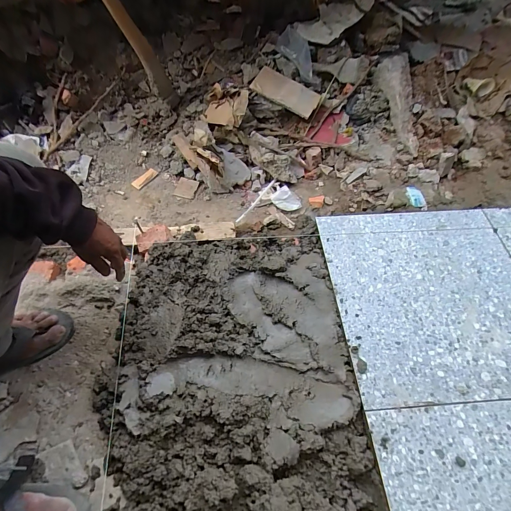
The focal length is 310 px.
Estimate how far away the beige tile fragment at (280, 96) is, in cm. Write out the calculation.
Endpoints: (255, 76), (315, 108)
True size ~ 20.4 cm
Apparent size = sqrt((315 - 255)**2 + (108 - 76)**2) = 68 px
Depth = focal length * true size / apparent size = 310 * 20.4 / 68 = 93.0 cm
